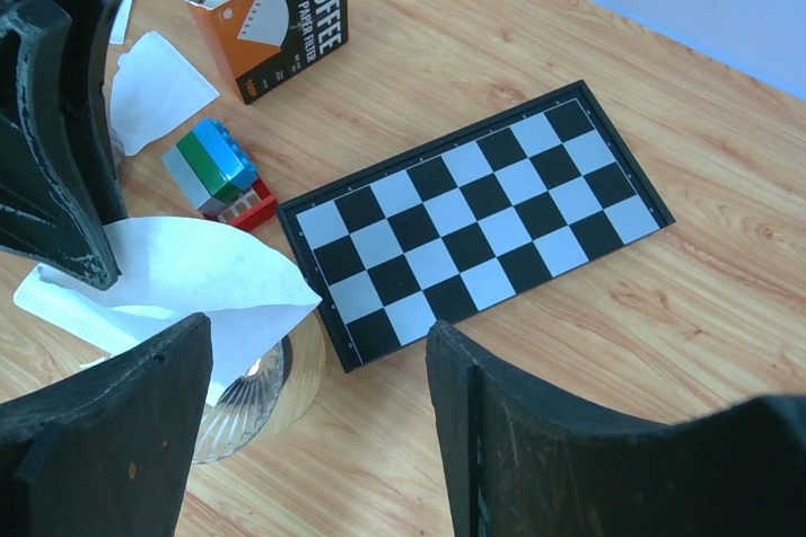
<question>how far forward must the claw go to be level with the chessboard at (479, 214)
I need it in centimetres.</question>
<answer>22.8 centimetres</answer>
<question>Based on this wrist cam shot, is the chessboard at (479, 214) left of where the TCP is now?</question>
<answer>No</answer>
